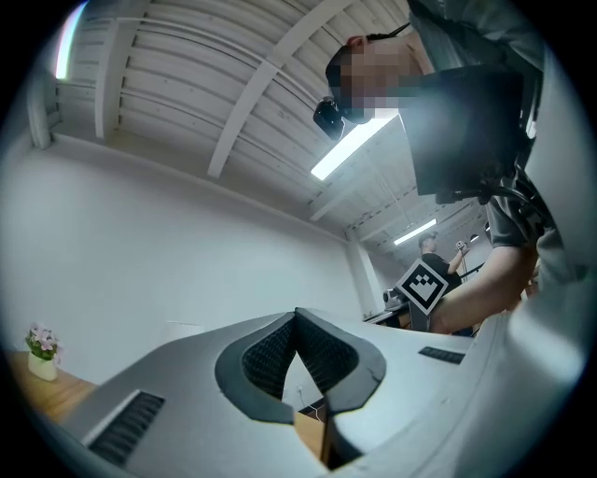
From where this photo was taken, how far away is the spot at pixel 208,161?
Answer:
Approximately 4.5 feet.
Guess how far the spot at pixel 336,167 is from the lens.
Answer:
It's about 3.8 feet away.
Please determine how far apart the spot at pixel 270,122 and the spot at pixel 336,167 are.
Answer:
It's about 2.7 feet.
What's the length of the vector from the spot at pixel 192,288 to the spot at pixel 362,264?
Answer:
~8.1 feet
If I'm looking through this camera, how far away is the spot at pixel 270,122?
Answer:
3.8 feet, roughly.
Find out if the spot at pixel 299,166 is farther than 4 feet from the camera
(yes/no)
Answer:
Yes
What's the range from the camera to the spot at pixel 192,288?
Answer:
Roughly 3.0 feet.
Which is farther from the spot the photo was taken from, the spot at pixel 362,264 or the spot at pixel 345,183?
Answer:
Farther: the spot at pixel 362,264
